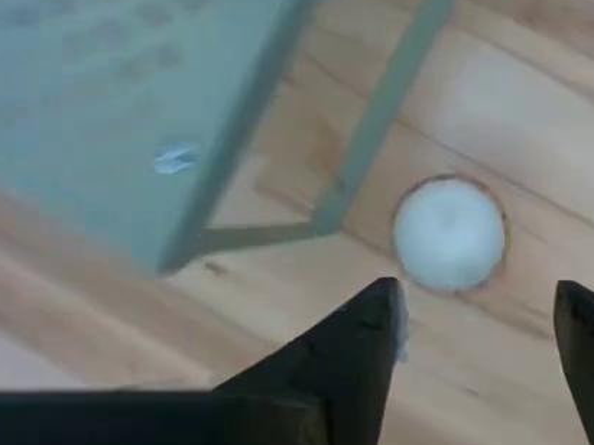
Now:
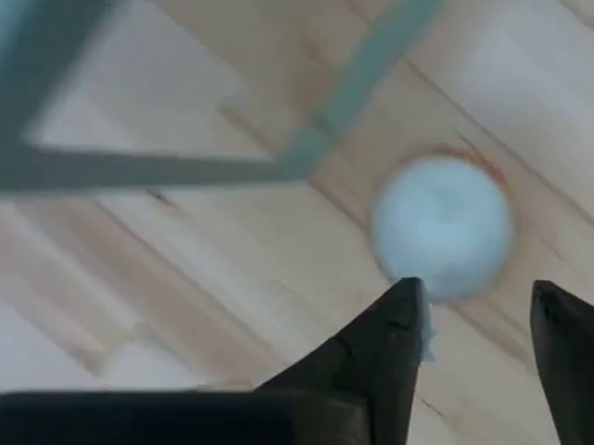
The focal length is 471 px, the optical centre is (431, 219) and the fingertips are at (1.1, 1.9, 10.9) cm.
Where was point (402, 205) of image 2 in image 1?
[413, 226]
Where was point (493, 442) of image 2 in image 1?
[520, 410]
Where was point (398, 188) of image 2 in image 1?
[408, 213]
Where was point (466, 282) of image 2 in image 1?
[477, 271]
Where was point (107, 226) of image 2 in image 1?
[173, 301]
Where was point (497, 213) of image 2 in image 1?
[489, 214]
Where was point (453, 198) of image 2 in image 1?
[451, 211]
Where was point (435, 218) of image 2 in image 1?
[440, 229]
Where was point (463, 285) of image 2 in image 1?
[475, 274]
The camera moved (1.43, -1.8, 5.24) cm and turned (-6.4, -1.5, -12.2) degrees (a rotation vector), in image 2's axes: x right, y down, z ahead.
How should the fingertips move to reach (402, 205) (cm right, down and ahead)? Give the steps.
In image 1: (413, 226)
Lens distortion: small
With the camera's turn undone = (413, 226) rotated by (6.4, 1.5, 12.2) degrees = (430, 171)
Shift in y = 171 - 205 = -34 px
Pixels from centre = 171 - 219 = -48 px
Depth = (focal length * move down - pixels from centre * move ahead) / shift = (471 * (-1.8) - (-48) * 5.24) / (-34) = (-847.8 - (-251.52)) / (-34) = -596.28 / (-34) = 17.5 cm
Right of the camera = (x - centre x) * depth / focal length = (402 - 431) * 17.5 / 471 = -1.1 cm
Down from the camera = (y - centre y) * depth / focal length = (205 - 219) * 17.5 / 471 = -0.5 cm
Offset = (right, down, depth) - fingertips = (-1.1, -0.5, 17.5) - (1.1, 1.9, 10.9) = (-2.2, -2.4, 6.6) cm
Would the fingertips close on that exact spot? no
